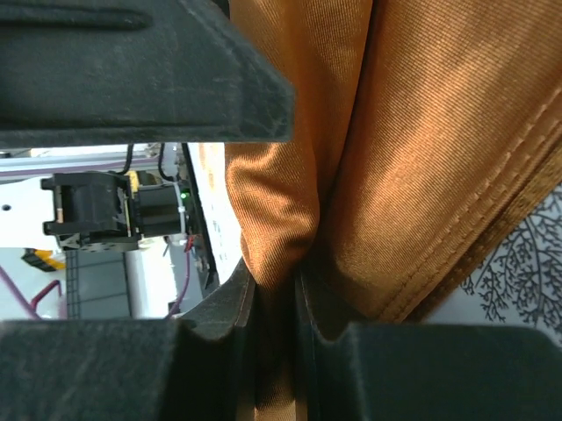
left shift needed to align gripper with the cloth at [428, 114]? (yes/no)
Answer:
no
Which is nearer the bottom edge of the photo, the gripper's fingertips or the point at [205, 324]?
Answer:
the point at [205, 324]
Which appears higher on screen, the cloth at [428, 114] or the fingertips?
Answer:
the cloth at [428, 114]
